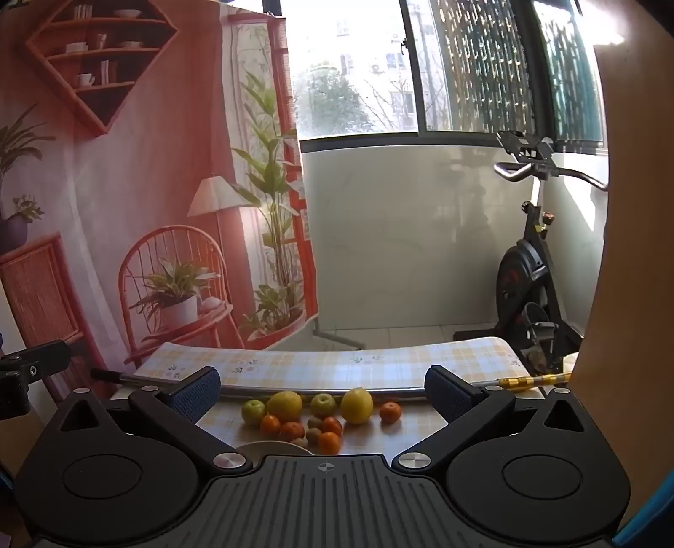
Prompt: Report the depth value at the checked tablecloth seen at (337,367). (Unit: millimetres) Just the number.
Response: 683

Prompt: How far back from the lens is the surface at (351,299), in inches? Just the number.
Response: 67

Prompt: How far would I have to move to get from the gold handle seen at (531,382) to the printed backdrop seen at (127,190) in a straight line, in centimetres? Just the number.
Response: 111

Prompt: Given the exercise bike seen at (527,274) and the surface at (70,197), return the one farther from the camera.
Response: exercise bike seen at (527,274)

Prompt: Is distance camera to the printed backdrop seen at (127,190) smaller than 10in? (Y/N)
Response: N.

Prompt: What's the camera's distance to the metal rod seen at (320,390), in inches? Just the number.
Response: 23

